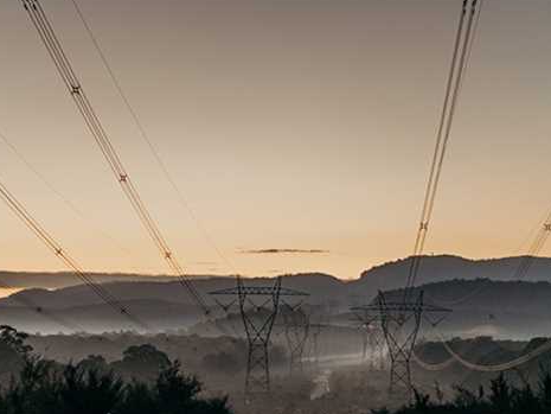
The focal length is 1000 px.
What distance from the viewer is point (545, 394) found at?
41506 millimetres

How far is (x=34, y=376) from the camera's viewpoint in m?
35.6

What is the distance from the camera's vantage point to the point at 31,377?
1400 inches

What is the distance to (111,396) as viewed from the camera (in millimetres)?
35990

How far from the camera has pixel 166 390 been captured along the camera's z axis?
194ft

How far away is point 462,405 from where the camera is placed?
58.6 metres

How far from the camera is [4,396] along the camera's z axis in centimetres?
2760

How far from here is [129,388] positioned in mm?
45907

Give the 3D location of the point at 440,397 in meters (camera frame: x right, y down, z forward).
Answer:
(10.74, 12.43, 65.39)

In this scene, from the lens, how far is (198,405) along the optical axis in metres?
60.0
